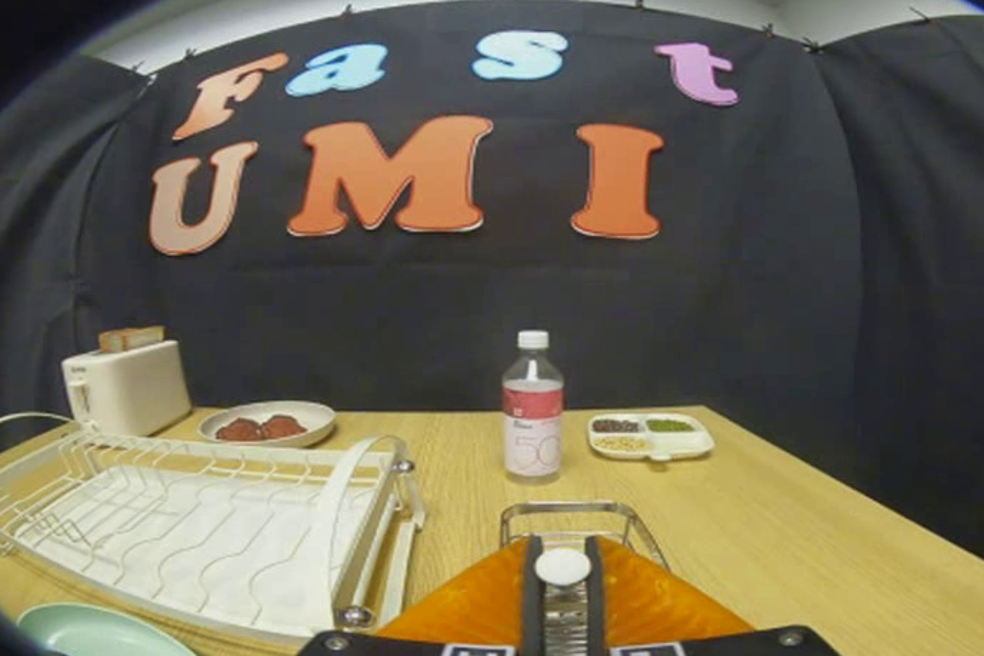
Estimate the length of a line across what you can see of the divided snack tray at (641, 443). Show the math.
Physical span ≈ 16.1 cm
Opposite edges: (587, 436), (711, 436)
Span in pixels = 711 - 587 = 124 px
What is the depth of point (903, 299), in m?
0.646
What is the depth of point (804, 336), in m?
0.757
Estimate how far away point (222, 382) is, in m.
0.699
